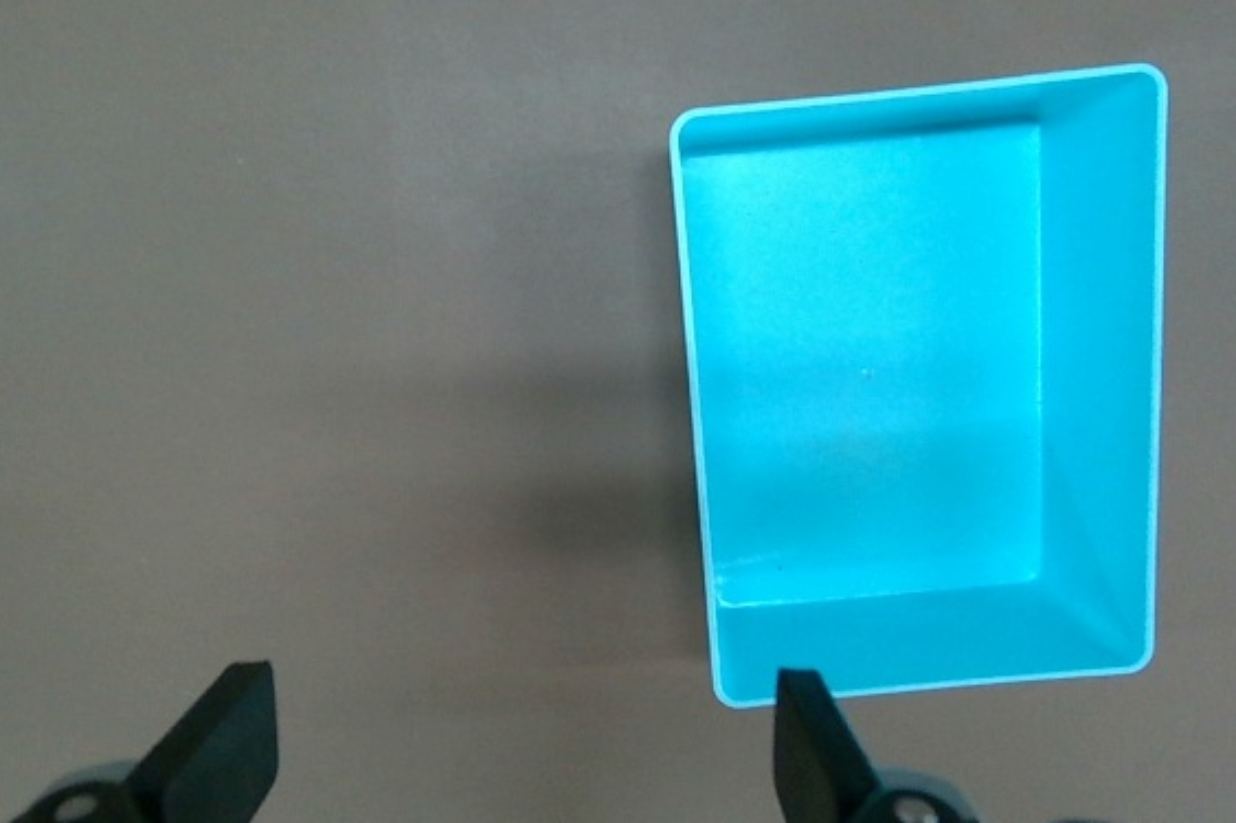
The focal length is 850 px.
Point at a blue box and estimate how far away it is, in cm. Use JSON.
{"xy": [923, 268], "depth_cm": 52.0}
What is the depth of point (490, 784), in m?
0.588
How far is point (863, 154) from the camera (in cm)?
50.8
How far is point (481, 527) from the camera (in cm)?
55.4
